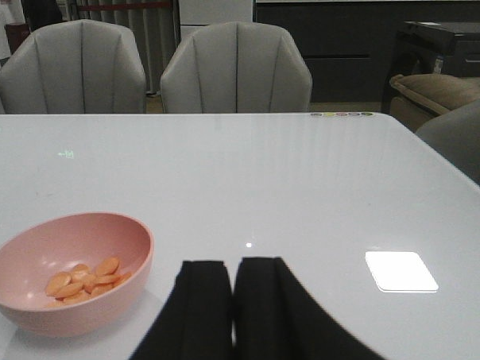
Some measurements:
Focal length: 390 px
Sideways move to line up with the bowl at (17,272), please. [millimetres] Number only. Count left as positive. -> +176
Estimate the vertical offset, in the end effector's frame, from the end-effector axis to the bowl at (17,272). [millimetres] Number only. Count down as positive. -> +116
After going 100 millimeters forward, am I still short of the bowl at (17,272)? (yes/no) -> yes
